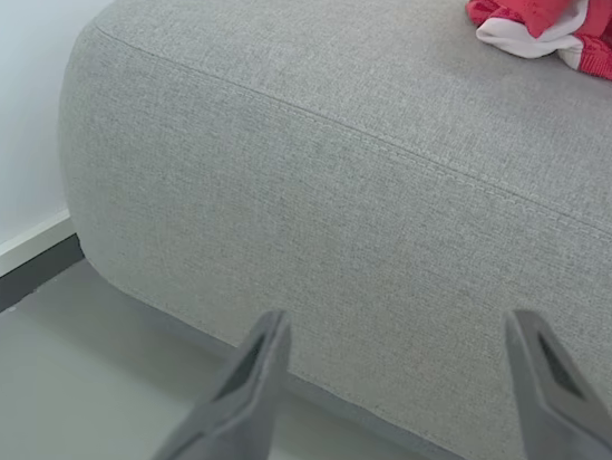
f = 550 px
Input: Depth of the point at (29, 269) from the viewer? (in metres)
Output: Roughly 0.626 m from the viewpoint.
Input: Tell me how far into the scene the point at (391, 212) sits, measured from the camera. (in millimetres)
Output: Depth: 343 mm.
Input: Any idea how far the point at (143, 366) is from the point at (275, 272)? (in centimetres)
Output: I get 25.3 cm.
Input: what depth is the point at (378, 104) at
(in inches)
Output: Roughly 14.1 in from the viewpoint.
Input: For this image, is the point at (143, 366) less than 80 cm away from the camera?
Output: Yes
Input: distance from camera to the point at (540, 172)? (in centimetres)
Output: It's roughly 32.0 cm from the lens.
